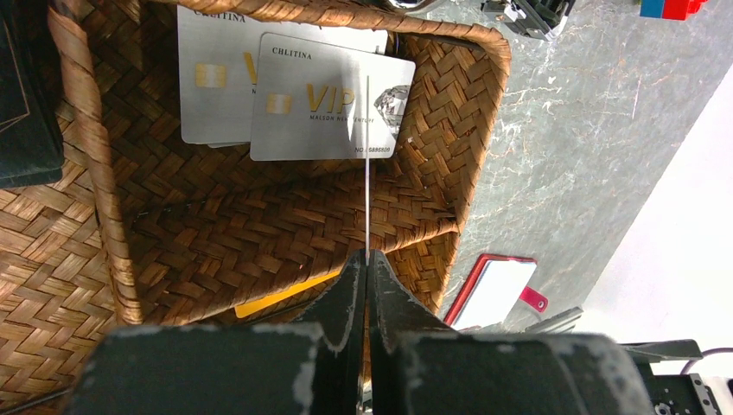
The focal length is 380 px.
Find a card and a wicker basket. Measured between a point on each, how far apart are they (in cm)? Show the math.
Card: pixel (319, 110), depth ≈ 17.5 cm
Wicker basket: pixel (225, 226), depth ≈ 16.5 cm
Offset across the image ≈ 6.7 cm
Depth offset = 17.5 - 16.5 = 1.0 cm
Straight-line distance = sqrt(offset across the image^2 + depth offset^2) = sqrt(6.7^2 + 1.0^2) = 6.8 cm
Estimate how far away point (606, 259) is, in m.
0.788
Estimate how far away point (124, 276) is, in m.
0.101
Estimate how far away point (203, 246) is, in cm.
15.1
